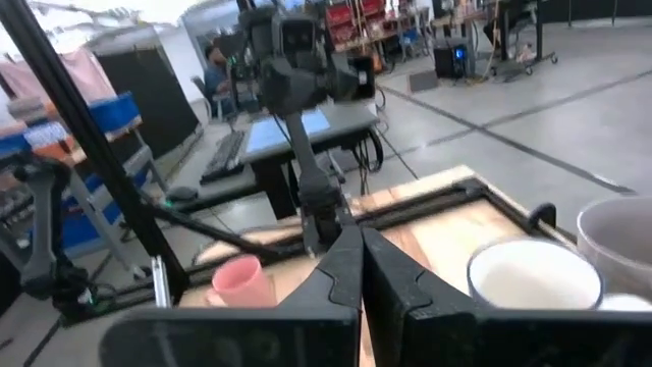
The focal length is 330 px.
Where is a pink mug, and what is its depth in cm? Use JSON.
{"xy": [242, 289], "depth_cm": 57.6}
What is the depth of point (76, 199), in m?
2.24
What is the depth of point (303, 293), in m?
0.07
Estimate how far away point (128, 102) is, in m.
3.01
